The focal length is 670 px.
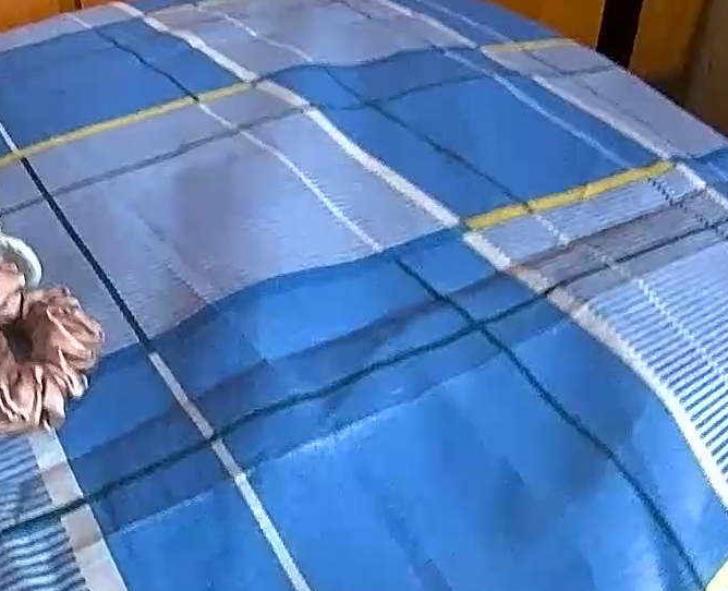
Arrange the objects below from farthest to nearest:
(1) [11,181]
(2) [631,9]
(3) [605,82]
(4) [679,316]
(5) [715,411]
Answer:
(2) [631,9]
(3) [605,82]
(1) [11,181]
(4) [679,316]
(5) [715,411]

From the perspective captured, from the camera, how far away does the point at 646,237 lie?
28.5 centimetres

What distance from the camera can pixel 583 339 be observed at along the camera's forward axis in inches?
8.69

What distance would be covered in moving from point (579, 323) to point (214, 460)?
135 millimetres

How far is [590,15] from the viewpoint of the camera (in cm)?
90.4

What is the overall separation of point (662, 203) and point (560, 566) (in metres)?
0.22

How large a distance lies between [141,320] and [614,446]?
0.15m

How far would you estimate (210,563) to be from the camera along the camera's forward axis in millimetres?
142

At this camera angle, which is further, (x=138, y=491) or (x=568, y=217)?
(x=568, y=217)

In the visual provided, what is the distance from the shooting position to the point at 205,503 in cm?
15.3

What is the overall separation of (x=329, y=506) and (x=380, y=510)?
1.3 centimetres

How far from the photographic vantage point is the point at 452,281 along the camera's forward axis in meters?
0.24

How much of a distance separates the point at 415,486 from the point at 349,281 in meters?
0.08

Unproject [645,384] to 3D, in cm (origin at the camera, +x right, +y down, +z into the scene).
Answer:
(9.4, 2.3, 20.8)

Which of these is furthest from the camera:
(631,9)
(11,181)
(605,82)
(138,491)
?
(631,9)

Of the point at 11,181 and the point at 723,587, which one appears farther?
the point at 11,181

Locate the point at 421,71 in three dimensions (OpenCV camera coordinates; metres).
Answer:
(0.041, -0.136, 0.392)

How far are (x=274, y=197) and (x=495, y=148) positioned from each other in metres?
0.12

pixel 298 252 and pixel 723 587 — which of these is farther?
pixel 298 252

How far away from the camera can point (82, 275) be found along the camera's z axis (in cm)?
22.2

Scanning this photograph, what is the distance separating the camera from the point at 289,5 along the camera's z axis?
474mm

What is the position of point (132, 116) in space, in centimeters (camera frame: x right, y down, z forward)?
(-11.0, -9.6, 32.0)

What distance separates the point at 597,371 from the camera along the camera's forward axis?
0.688 feet
